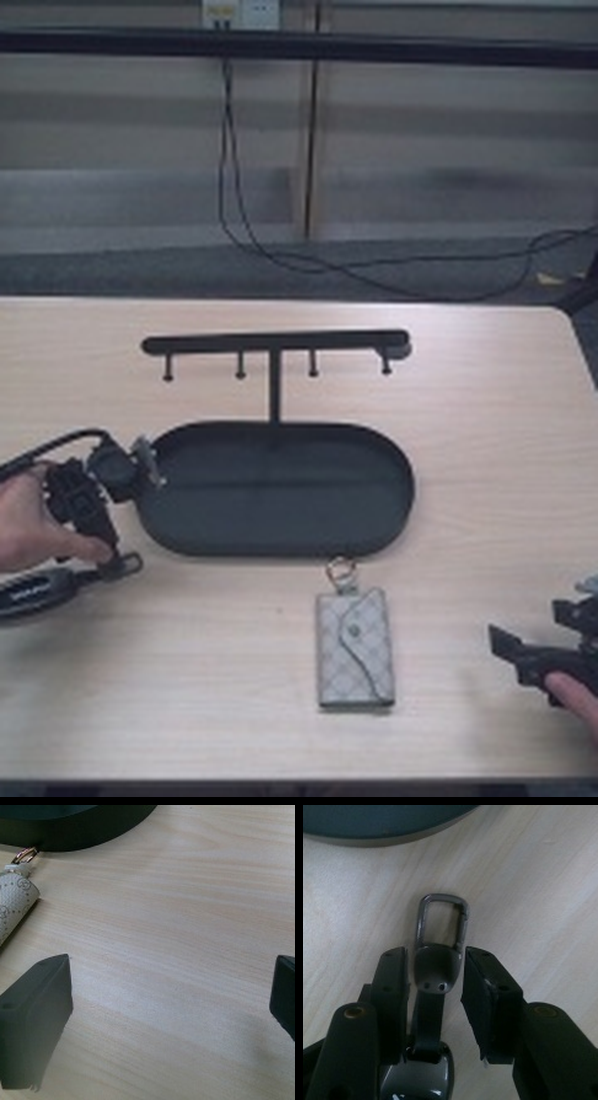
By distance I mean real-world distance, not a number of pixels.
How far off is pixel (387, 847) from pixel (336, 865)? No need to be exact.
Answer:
0.02 meters
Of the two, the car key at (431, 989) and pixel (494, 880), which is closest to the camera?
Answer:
the car key at (431, 989)
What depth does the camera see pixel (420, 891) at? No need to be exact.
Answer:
0.11 meters
